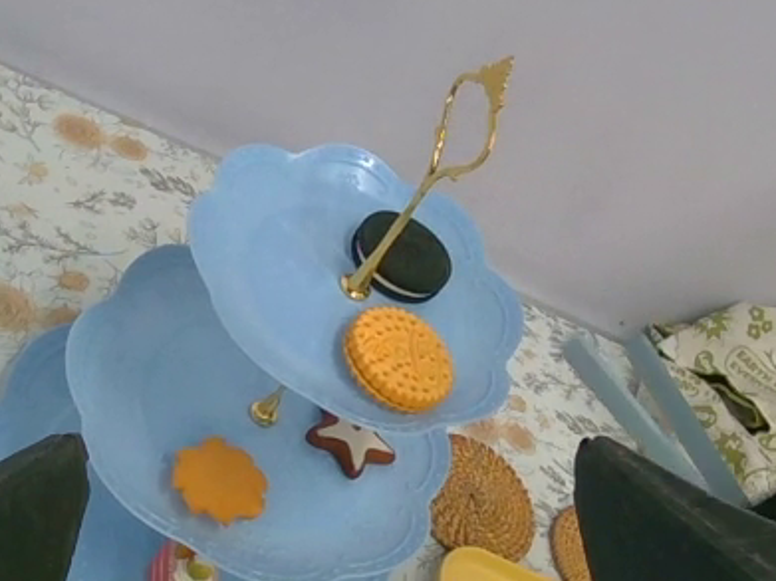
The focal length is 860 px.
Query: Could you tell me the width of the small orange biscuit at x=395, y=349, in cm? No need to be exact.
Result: 5
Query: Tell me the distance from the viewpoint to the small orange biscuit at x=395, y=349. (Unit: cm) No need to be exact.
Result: 34
